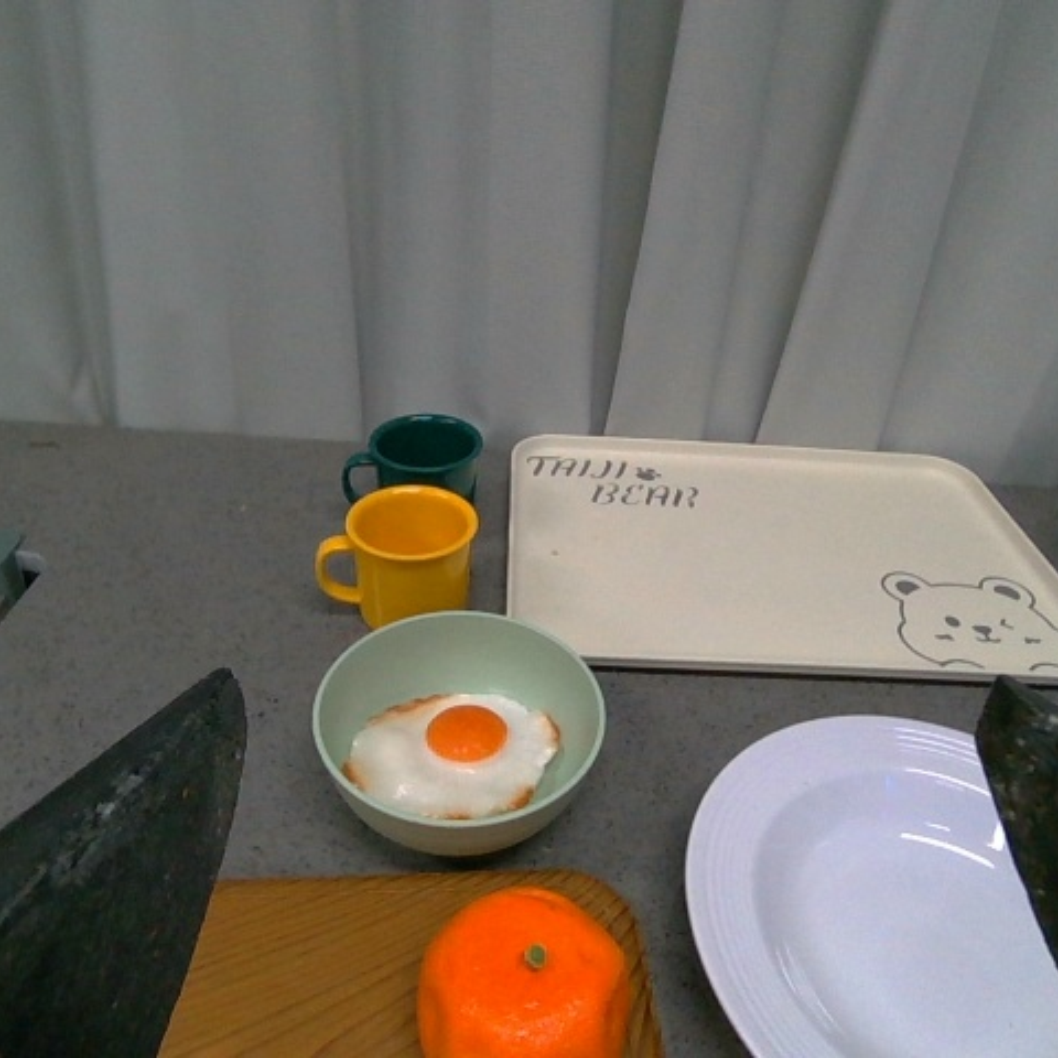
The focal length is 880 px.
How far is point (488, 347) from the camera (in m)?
0.683
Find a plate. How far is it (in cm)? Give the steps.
Position in the image: (660, 552)
Opposite edges: (509, 547), (1055, 571)
Span in pixels = √((1055 - 509)² + (571 - 547)²) = 547 px
Actual span ≈ 38.5 cm
Depth = focal length × actual span / span in pixels = 880 × 38.5 / 547 = 61.9 cm
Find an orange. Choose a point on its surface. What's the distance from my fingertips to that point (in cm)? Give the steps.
Where the fingertips would meet: pixel (612, 702), depth ≈ 10.2 cm
Orange: pixel (521, 979), depth ≈ 28.5 cm
Forward = object depth - fingertip depth = 28.5 - 10.2 = 18.3 cm
Right of the fingertips ≈ -1.1 cm
Down from the fingertips ≈ 12.4 cm
Total distance = √(forward² + right² + down²) = √(18.3² + (-1.1)² + 12.4²) = 22.1 cm
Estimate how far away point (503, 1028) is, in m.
0.274
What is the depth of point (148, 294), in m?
0.671
